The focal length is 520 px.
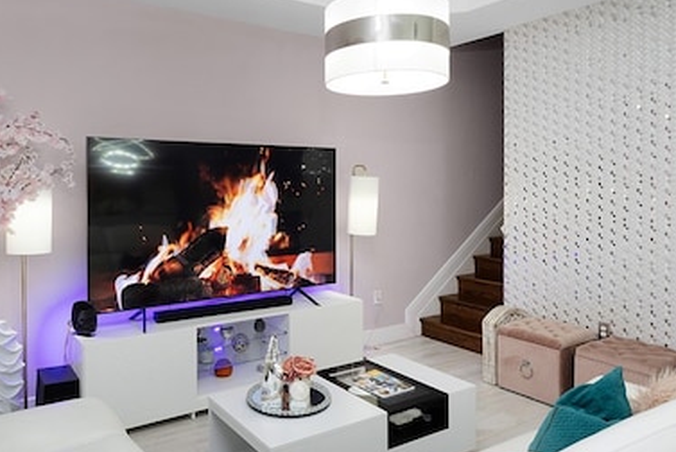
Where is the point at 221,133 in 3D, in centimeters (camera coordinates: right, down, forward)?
(-80, -63, 346)

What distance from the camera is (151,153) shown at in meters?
2.94

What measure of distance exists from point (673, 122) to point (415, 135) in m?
1.85

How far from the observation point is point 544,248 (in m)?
3.96

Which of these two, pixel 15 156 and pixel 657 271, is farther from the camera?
pixel 657 271

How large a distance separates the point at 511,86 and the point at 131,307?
3.13m

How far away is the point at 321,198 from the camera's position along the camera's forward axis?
12.5 ft

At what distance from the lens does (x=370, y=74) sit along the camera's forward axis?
206 cm

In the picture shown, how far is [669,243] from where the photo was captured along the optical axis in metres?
3.33

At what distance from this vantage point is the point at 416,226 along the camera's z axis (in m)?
4.68

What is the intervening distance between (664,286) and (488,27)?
2.02 m

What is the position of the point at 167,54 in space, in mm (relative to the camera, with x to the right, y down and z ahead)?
(-1100, -1104, 3179)

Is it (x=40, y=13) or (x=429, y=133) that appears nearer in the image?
(x=40, y=13)

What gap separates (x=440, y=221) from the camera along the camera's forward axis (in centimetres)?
487

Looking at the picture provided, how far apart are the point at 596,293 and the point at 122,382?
299 centimetres

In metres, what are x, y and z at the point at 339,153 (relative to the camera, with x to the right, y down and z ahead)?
(0.00, -0.58, 4.11)

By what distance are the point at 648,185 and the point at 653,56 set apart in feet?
2.55

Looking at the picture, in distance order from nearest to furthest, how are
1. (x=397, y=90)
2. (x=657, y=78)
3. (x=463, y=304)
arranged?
(x=397, y=90) → (x=657, y=78) → (x=463, y=304)

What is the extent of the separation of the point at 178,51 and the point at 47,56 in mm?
800

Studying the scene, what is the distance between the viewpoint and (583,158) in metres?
3.68

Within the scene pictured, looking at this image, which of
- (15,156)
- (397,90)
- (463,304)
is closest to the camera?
(397,90)

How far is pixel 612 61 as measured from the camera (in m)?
3.50

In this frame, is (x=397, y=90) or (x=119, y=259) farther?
(x=119, y=259)
